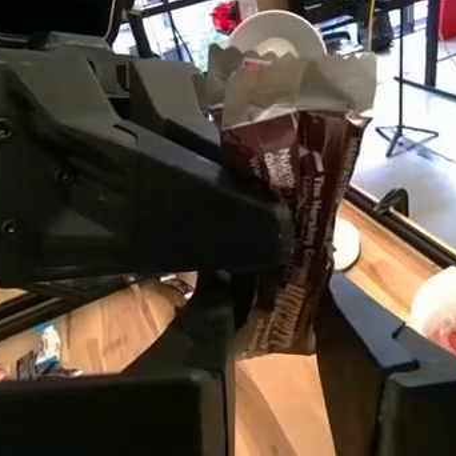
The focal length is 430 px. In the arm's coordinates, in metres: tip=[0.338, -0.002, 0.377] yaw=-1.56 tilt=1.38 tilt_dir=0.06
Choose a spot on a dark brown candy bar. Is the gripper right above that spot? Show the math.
Dark brown candy bar: at (311, 206)
Where the gripper would land: (285, 290)
Offset right in the picture ~ 0.009 m
Offset up in the picture ~ -0.008 m, after correcting for the viewing angle (in raw pixels, the point is above the landing spot)
Picture right, in the arm's axes = (cos(yaw), sin(yaw)) = (cos(-1.56), sin(-1.56)) = (0.011, -1.000)
Picture up, in the arm's axes = (-sin(yaw), cos(yaw)) = (1.000, 0.011)
Move = offset right * picture right + offset up * picture up = 0.009 * (0.011, -1.000) + (-0.008) * (1.000, 0.011) = (-0.008, -0.009) m
New position = tip + move = (0.338, -0.002) + (-0.008, -0.009) = (0.330, -0.011) m
Length of the move = sqrt((-0.008)**2 + (-0.009)**2) = 0.012 m
Lined up (within 0.02 m)? 0.012 < 0.02, so yes
